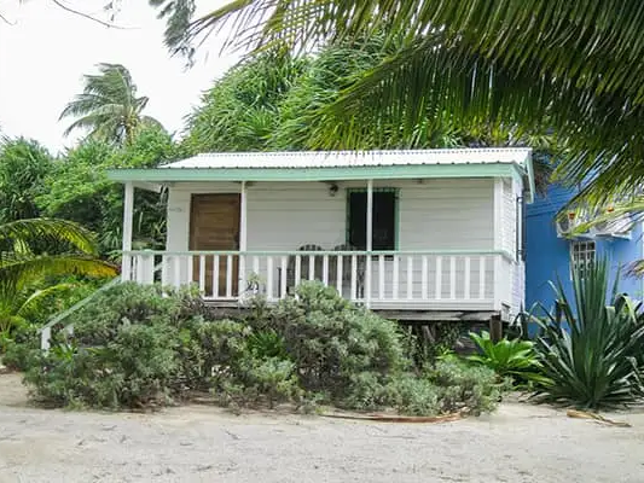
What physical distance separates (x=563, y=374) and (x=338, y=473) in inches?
217

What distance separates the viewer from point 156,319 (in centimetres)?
1089

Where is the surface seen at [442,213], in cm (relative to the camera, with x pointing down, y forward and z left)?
(-50, 1573, -212)

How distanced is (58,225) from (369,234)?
15.7ft

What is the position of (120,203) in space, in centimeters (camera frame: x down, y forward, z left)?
(-110, 2601, 584)

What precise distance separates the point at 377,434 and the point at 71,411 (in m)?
3.43

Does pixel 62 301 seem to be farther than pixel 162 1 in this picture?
Yes

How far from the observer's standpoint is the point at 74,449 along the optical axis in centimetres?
735

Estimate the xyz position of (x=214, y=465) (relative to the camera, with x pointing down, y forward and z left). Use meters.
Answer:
(1.74, 6.96, 0.83)

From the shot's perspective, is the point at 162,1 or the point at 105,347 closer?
the point at 162,1

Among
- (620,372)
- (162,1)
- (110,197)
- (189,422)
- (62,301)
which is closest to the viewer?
(162,1)

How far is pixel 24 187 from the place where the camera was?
92.0 ft

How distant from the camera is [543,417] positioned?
10.4 metres

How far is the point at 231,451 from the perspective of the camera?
757 cm

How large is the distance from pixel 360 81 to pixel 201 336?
6827 millimetres

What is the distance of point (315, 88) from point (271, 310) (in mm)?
11771

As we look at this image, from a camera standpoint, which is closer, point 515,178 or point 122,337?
point 122,337

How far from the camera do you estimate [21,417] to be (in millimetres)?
9082

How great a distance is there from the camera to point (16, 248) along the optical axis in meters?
14.2

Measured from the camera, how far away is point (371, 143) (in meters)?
4.94

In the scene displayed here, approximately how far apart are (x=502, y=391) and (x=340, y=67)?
12.3 meters

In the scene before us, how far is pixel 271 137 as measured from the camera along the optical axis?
24.7 m

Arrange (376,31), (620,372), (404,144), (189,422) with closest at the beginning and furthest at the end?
(376,31), (404,144), (189,422), (620,372)
